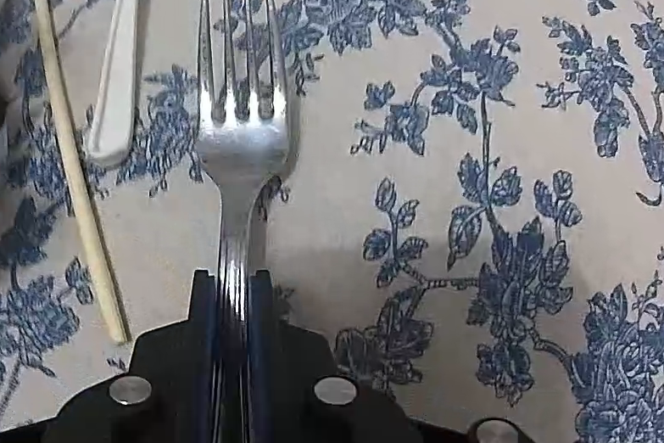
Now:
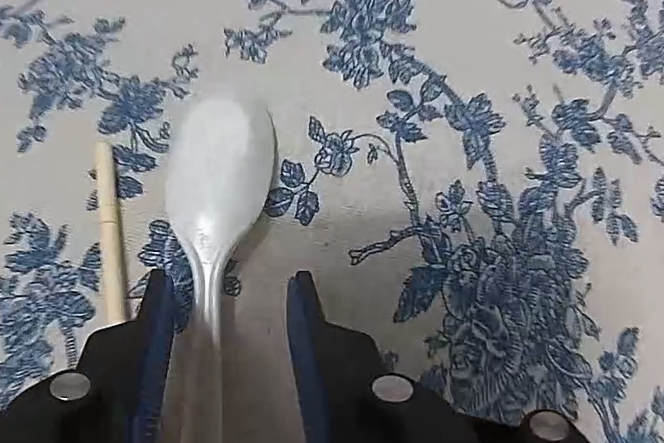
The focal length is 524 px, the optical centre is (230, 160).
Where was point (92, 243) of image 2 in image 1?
out of view
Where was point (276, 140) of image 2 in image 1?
out of view
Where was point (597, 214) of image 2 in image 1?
out of view
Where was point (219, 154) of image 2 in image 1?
out of view
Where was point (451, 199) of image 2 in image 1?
out of view
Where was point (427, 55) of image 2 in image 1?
out of view
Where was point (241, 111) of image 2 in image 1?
out of view
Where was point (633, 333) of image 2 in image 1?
out of view
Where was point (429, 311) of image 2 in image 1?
out of view
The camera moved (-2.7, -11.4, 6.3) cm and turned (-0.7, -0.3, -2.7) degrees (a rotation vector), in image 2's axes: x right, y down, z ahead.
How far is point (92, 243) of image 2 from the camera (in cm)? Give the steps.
In image 1: out of view, so can't triangulate
Depth: about 14.9 cm
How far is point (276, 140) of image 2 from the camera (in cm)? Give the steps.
In image 1: out of view, so can't triangulate
Depth: about 15.9 cm
